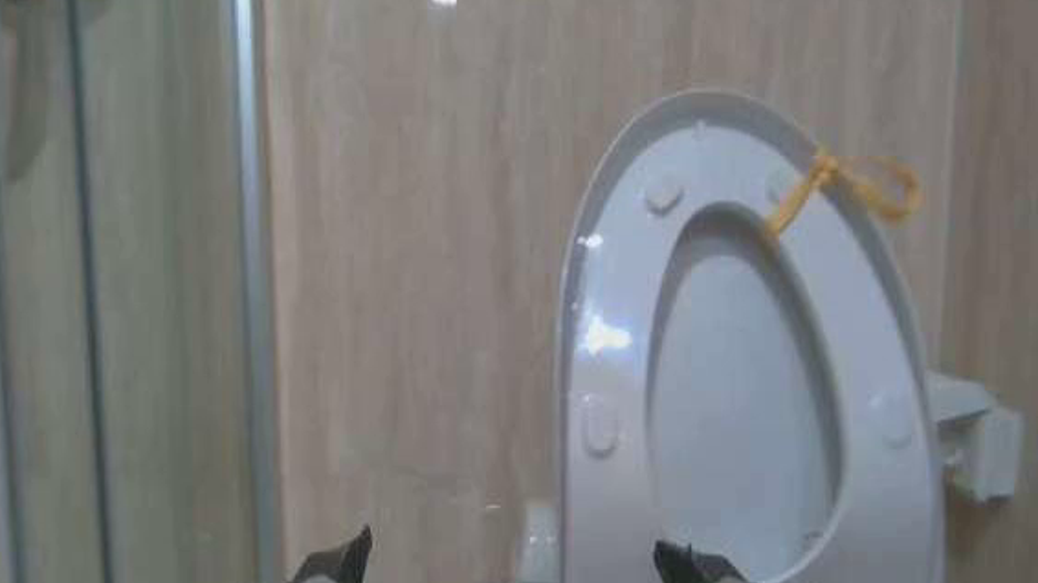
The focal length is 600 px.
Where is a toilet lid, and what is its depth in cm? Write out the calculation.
Pixel: (745, 420)
Edges: (558, 370), (921, 370)
Span in pixels = 921 - 558 = 363 px
Physical span ≈ 36.8 cm
Distance from the camera = focal length × physical span / span in pixels = 600 × 36.8 / 363 = 60.8 cm
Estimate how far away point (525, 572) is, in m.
0.764
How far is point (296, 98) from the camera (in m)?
0.908
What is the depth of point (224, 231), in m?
0.878
